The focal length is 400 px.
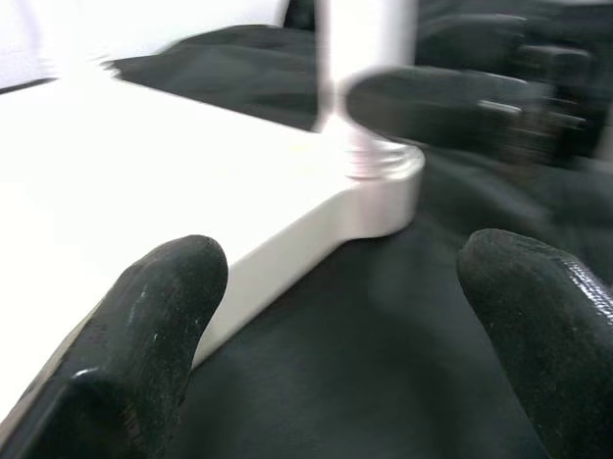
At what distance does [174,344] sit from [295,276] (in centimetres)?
12.2

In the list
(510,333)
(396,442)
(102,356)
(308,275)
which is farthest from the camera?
(308,275)

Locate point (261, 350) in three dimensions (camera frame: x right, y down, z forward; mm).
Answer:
(-19, 50, 161)

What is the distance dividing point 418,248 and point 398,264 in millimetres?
17

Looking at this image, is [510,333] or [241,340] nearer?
[510,333]

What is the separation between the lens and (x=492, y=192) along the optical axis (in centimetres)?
23.4

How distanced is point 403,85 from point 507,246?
6.5cm

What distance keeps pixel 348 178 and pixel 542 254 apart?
0.128 meters

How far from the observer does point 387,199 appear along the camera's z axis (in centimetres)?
20.0

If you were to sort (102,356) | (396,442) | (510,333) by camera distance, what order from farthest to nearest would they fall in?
(396,442) → (510,333) → (102,356)

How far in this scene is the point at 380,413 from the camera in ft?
0.450

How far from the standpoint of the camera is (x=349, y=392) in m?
0.145

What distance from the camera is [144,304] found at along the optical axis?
0.066 metres

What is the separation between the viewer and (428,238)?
21.6cm

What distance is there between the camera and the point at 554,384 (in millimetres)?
65

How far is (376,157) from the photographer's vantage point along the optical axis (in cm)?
18.6

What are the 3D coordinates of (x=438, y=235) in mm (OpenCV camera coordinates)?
(73, 4, 217)

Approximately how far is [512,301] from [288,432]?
9.2 cm

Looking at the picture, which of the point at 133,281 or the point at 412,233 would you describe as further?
the point at 412,233

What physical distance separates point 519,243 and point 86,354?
8.2cm

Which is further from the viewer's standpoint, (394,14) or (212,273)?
(394,14)

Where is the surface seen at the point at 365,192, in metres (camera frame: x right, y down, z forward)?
(0.029, -0.018, 0.196)

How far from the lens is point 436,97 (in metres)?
0.115
